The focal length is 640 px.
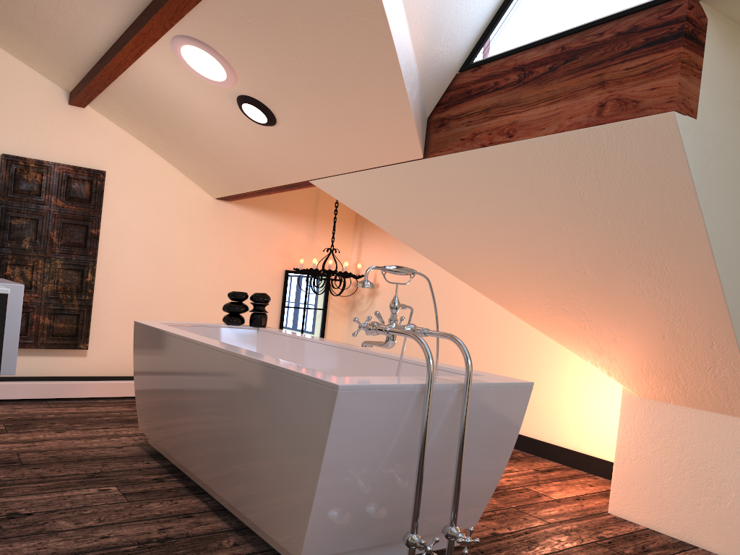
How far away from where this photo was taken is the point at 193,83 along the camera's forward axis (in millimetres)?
3457

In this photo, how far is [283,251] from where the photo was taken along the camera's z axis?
546cm

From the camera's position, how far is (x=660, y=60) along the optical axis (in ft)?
6.71

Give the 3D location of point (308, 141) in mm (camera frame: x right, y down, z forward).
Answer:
(-329, -861, 3408)

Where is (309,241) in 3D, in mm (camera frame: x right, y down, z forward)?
(-527, -543, 5597)

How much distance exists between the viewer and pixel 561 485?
3349mm

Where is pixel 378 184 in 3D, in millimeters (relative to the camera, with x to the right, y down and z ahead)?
(43, -619, 3347)

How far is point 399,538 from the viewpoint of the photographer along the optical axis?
2.15 meters

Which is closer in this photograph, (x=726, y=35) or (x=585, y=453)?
(x=726, y=35)

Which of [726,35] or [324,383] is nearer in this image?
[324,383]

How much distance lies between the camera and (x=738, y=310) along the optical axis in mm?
2285

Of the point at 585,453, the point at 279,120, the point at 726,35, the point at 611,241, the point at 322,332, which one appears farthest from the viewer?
the point at 322,332

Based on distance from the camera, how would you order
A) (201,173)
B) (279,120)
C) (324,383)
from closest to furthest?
(324,383), (279,120), (201,173)

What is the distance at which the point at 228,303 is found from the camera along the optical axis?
12.2 ft

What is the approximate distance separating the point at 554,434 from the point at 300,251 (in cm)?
270

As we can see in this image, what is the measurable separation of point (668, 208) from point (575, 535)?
1.36 metres

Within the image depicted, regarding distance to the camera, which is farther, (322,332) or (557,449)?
(322,332)

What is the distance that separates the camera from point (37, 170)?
14.2ft

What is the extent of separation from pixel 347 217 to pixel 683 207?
390 cm

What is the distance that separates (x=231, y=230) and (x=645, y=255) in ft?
11.7

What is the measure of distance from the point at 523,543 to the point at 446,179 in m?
1.58

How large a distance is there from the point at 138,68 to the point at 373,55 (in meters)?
1.75

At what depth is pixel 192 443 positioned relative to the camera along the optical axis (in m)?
2.68
